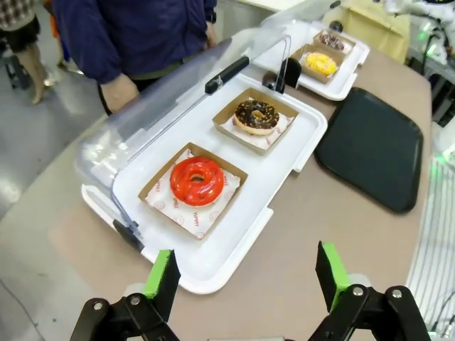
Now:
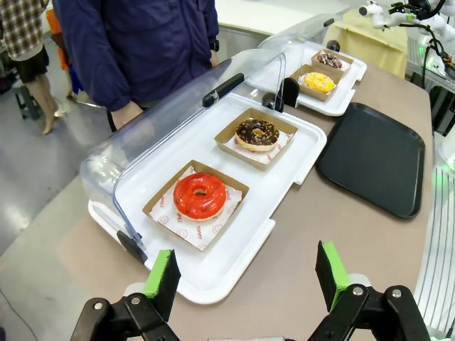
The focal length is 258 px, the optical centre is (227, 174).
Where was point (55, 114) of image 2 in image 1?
[46, 83]
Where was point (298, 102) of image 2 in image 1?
[299, 83]
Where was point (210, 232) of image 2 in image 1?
[207, 219]
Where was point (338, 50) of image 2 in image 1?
[340, 31]
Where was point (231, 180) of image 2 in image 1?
[229, 166]
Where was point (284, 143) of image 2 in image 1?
[284, 127]
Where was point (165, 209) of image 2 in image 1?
[161, 194]
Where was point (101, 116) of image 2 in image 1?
[92, 85]
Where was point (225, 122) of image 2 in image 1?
[224, 102]
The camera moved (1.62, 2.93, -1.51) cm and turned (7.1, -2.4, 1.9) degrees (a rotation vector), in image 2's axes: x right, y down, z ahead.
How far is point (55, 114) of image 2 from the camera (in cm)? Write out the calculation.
Match in image 1: (46, 83)
Lens distortion: too large to triangulate
Estimated depth ≈ 207.0 cm
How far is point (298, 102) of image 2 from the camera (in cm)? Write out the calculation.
Match in image 1: (299, 83)
Lens distortion: too large to triangulate
Estimated depth ≈ 65.8 cm
